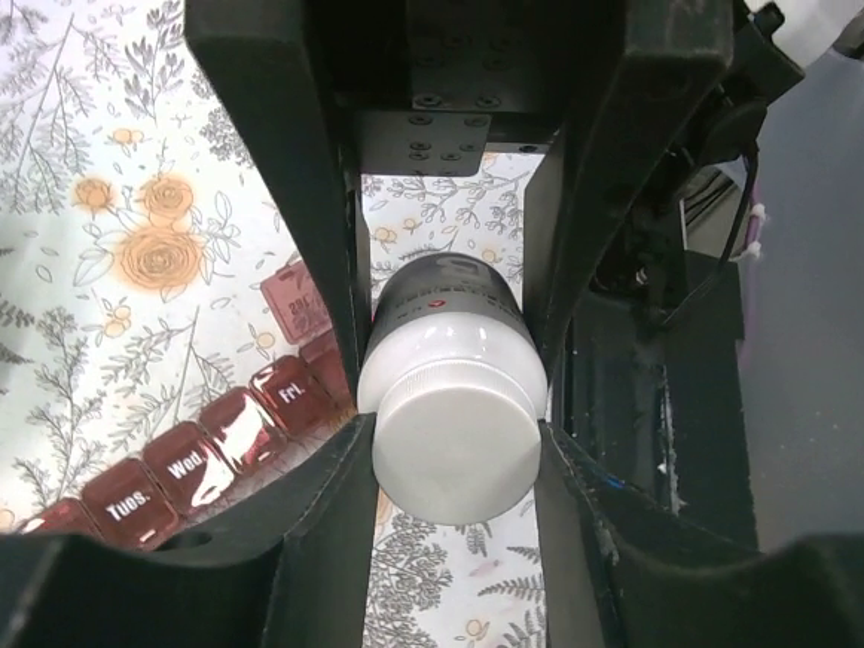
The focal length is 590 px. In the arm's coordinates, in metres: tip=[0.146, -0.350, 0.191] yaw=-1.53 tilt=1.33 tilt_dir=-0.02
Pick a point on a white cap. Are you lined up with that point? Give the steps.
White cap: at (457, 442)
Spot straight below the gripper: (458, 432)
Gap right in the picture: about -0.003 m
Gap up in the picture: about -0.007 m
Picture right, in the arm's axes = (cos(yaw), sin(yaw)) = (cos(-1.53), sin(-1.53)) = (0.041, -0.999)
Picture up, in the arm's axes = (-sin(yaw), cos(yaw)) = (0.999, 0.041)
Move = gap right * picture right + gap up * picture up = -0.003 * (0.041, -0.999) + (-0.007) * (0.999, 0.041) = (-0.007, 0.003) m
Target = tip + move = (0.146, -0.350) + (-0.007, 0.003) = (0.139, -0.347) m
Length of the move = sqrt((-0.007)^2 + 0.003^2) = 0.008 m
Lined up (within 0.02 m)? 0.008 < 0.02, so yes
